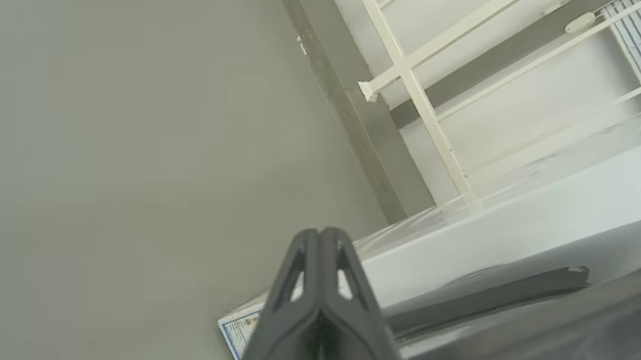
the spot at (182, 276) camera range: 81 cm
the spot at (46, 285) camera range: 62 cm
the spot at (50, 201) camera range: 67 cm
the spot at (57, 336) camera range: 60 cm
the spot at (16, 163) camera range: 64 cm
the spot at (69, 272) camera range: 65 cm
